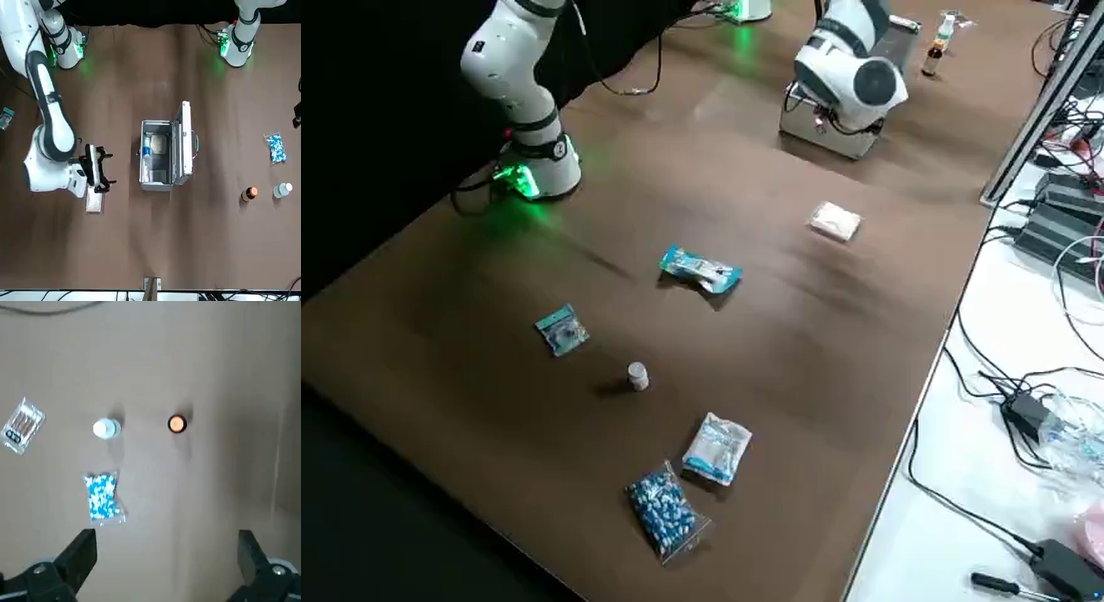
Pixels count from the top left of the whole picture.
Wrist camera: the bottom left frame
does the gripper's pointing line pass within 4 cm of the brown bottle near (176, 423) no
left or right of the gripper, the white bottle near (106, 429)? left
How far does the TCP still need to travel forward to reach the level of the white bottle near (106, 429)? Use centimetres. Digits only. 39.3
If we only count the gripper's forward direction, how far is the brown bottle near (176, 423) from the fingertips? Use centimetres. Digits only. 38.7
